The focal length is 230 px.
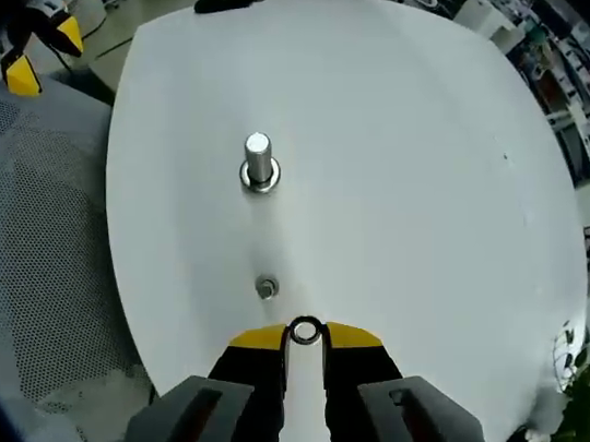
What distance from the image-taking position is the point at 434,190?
24.0cm

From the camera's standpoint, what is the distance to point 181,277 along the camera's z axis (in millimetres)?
193

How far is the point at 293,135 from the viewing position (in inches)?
9.16

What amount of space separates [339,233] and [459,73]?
0.445 m

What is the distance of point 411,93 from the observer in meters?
0.271

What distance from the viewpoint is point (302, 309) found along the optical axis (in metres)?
0.199

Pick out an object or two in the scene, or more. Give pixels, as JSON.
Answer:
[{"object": "washer", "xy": [305, 331]}]

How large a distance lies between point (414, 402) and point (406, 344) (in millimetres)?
197

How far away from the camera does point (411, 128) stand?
0.255 metres

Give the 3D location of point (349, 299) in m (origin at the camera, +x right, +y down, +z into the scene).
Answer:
(0.051, 0.074, 0.205)

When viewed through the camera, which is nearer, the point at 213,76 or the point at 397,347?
the point at 397,347

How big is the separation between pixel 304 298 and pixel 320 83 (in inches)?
9.84

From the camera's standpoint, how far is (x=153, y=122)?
22.2 cm

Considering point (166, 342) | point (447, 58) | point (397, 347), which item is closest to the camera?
point (166, 342)

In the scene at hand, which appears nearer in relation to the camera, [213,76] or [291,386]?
[291,386]

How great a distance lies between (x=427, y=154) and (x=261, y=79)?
228 millimetres

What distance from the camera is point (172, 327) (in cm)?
18.1

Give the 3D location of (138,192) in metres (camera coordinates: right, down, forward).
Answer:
(-0.166, -0.031, 0.204)
